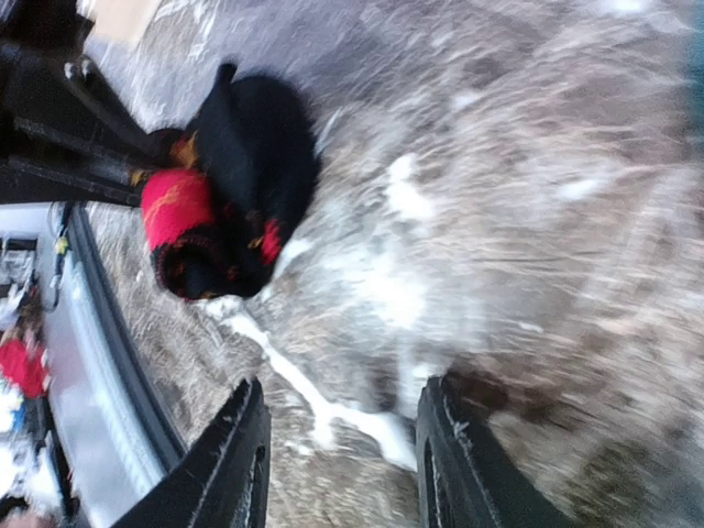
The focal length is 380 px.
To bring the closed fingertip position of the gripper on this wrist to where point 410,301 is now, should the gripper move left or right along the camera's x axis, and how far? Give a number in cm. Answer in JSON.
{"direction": "right", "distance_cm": 1.7}

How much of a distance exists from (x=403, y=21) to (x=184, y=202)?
0.299ft

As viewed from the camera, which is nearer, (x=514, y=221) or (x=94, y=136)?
(x=514, y=221)

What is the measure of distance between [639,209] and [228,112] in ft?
0.418

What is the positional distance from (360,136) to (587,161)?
65mm

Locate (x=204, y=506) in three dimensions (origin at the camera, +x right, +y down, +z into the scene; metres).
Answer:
(-0.019, 0.033, 0.042)

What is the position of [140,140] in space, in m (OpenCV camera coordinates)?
(-0.075, -0.046, 0.122)

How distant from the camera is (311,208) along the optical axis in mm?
121

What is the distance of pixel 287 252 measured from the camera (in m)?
0.127

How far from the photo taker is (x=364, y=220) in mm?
108

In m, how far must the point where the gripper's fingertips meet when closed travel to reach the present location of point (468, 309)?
0.036

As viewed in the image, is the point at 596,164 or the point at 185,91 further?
the point at 185,91

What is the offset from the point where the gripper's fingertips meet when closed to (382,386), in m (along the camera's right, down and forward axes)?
(0.011, 0.005, 0.023)

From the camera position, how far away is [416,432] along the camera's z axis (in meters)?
0.091

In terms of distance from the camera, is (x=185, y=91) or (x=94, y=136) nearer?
(x=94, y=136)

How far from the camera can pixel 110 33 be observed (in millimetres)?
228

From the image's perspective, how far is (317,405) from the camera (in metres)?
0.119

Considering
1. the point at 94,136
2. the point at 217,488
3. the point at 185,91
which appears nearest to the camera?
the point at 217,488

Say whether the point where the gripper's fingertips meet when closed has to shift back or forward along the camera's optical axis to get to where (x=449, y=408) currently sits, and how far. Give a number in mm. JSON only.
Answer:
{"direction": "back", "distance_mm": 17}

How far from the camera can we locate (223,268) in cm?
12.0

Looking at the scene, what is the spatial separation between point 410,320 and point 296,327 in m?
0.043

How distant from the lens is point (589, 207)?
7.0 centimetres

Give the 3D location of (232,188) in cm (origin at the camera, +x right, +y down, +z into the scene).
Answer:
(-3.6, -2.6, 12.1)

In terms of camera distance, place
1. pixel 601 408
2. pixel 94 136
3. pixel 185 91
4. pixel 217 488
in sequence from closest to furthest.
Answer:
1. pixel 217 488
2. pixel 601 408
3. pixel 94 136
4. pixel 185 91

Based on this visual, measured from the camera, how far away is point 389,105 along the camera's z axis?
0.102 metres

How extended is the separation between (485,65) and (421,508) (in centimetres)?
12.4

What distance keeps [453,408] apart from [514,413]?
2.8 centimetres
